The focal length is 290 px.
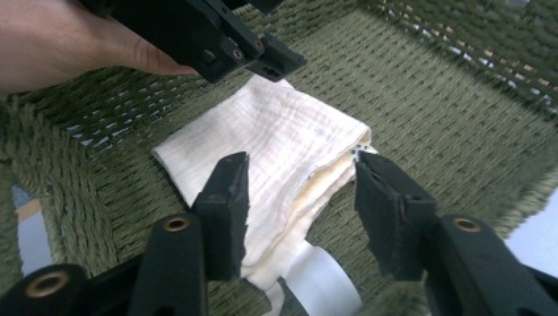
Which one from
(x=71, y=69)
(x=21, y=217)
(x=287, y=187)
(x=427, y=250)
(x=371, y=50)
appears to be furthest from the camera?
(x=371, y=50)

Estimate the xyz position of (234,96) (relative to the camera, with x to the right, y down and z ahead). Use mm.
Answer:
(-42, -58, 275)

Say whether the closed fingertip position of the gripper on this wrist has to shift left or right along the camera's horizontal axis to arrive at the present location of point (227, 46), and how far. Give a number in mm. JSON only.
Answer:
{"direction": "left", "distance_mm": 36}

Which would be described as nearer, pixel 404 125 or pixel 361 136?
pixel 361 136

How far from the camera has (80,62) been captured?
14.7 centimetres

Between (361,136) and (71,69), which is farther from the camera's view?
(361,136)

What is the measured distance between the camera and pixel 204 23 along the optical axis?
5.49 inches

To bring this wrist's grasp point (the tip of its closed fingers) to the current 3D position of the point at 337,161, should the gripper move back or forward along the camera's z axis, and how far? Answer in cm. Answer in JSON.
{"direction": "forward", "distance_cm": 9.5}

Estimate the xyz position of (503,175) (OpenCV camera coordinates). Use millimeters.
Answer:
(178, 14, 225)

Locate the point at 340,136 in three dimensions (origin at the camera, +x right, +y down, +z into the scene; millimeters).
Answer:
(46, -16, 212)

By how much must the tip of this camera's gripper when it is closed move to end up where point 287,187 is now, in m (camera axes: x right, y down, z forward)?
(-0.002, 0.015, 0.093)

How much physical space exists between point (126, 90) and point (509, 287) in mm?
283

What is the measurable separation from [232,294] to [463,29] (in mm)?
317

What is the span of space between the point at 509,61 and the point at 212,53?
0.270 meters

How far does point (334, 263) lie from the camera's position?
0.520 feet

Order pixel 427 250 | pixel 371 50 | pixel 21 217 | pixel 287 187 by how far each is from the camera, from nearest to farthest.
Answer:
pixel 427 250
pixel 287 187
pixel 21 217
pixel 371 50

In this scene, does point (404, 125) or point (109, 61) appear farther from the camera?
point (404, 125)

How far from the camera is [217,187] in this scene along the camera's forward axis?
7.9 cm

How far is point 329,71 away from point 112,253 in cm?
25.8

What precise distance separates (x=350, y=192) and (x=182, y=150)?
0.451 ft

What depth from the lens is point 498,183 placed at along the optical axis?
0.221m

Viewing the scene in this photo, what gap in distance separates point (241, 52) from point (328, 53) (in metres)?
0.188

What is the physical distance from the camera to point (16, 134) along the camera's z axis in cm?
18.2

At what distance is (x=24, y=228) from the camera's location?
0.803 ft

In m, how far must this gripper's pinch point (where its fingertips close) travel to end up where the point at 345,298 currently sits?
0.082

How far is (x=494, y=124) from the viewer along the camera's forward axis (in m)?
0.251

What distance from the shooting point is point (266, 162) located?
9.09 inches
